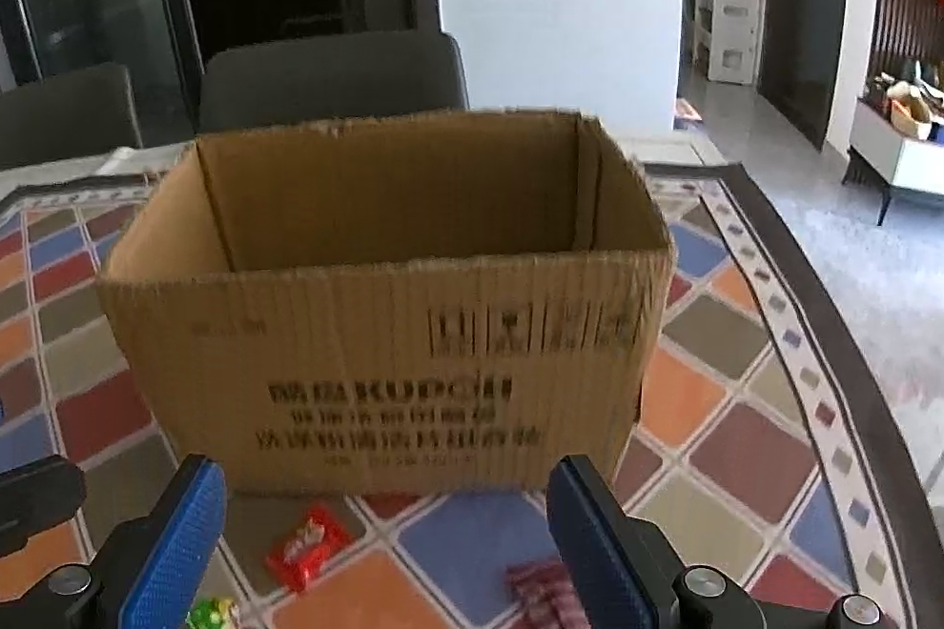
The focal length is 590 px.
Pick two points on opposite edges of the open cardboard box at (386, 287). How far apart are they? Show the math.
Physical span ≈ 20.2 cm
Edges: (378, 118), (396, 493)
Apparent span = √((396 − 378)² + (493 − 118)²) = 375 px
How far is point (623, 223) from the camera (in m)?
0.261
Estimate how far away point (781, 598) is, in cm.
21.4
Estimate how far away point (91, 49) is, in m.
1.607
